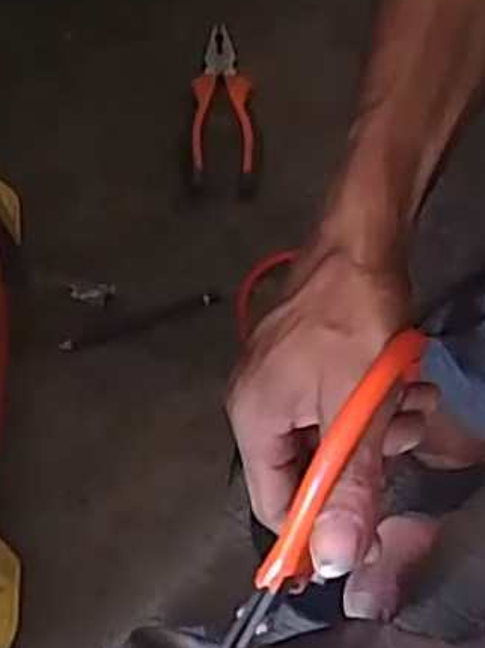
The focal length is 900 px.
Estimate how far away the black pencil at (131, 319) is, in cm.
64.0
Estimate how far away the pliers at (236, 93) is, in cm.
73.7
